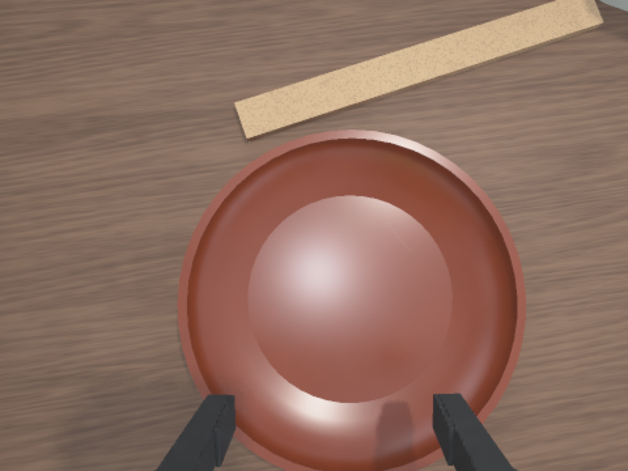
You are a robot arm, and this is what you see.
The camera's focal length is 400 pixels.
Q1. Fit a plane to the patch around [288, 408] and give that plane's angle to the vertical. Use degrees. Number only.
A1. 66

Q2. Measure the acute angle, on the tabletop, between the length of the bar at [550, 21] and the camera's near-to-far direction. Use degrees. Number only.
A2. 66

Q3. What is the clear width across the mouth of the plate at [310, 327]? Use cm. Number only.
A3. 13.7

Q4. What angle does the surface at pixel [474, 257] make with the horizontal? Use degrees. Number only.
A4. 28

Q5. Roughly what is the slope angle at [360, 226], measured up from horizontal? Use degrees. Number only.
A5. 0

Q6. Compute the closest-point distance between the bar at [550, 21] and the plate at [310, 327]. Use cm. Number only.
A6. 1.6

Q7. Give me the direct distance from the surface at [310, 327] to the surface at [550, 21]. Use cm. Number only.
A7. 18.7

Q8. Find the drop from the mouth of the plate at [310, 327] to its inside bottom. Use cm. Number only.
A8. 1.7

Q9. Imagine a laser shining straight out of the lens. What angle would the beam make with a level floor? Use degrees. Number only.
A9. 85

